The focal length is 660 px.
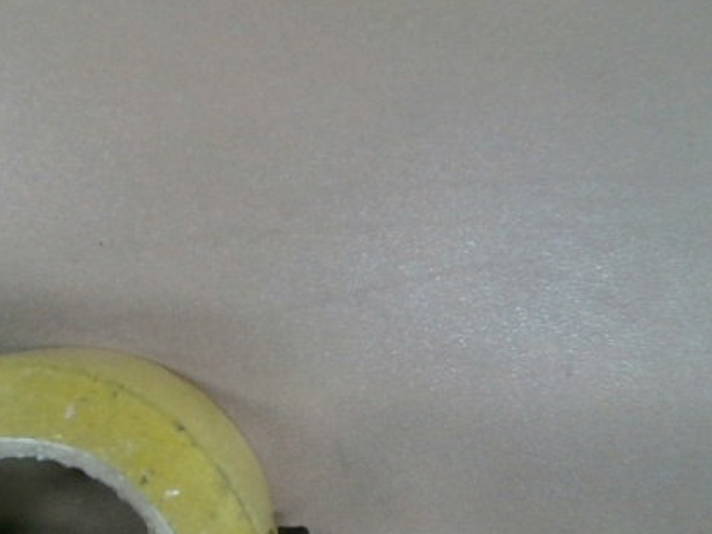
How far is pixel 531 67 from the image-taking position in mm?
176

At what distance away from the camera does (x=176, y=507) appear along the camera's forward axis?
0.362ft

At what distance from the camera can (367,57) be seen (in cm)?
16.9

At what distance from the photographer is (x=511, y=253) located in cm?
17.2

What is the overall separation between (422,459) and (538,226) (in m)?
0.066

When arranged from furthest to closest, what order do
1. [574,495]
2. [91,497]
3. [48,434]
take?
1. [574,495]
2. [91,497]
3. [48,434]

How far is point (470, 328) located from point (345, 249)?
3.7 centimetres

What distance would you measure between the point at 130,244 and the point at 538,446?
0.114 m

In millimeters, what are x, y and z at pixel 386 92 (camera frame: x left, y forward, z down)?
(-7, 169, -43)

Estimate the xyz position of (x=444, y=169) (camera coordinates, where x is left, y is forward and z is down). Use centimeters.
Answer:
(-2.2, 17.0, -2.4)

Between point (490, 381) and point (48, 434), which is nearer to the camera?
point (48, 434)

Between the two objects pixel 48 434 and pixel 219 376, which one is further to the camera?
pixel 219 376

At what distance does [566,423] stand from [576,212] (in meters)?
0.054

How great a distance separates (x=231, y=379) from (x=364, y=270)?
0.042 meters

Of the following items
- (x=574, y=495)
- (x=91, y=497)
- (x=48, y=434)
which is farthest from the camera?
(x=574, y=495)

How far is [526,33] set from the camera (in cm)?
17.6

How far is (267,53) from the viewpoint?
16.4 centimetres

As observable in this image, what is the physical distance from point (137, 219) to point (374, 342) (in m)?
0.065

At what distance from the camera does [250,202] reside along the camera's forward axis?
0.161 metres

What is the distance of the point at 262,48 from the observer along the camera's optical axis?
164 mm

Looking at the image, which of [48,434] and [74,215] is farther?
[74,215]

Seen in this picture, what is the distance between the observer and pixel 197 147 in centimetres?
16.0

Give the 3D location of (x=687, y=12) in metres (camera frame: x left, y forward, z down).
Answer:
(-0.084, 0.184, -0.065)
